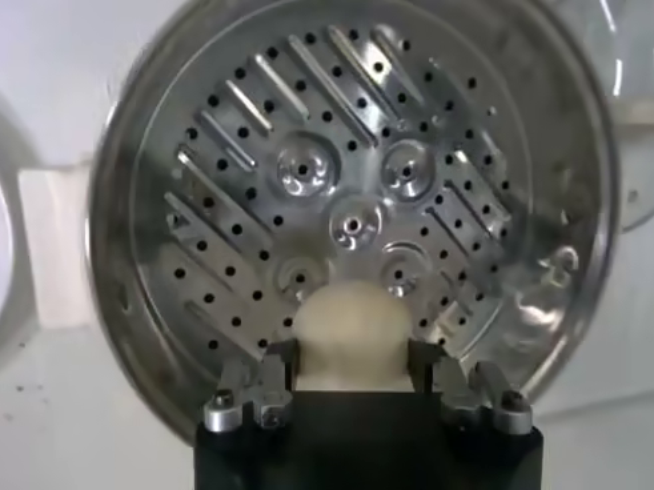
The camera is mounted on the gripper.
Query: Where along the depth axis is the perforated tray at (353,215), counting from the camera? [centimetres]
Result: 28.9 centimetres.
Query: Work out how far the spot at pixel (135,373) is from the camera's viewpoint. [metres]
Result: 0.215 metres.
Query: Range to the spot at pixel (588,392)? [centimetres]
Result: 58.4 centimetres.
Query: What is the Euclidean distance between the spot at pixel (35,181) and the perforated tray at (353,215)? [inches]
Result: 10.9 inches.
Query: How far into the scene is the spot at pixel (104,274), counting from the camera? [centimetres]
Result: 21.7 centimetres.
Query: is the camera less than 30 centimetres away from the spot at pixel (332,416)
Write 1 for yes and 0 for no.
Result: 1
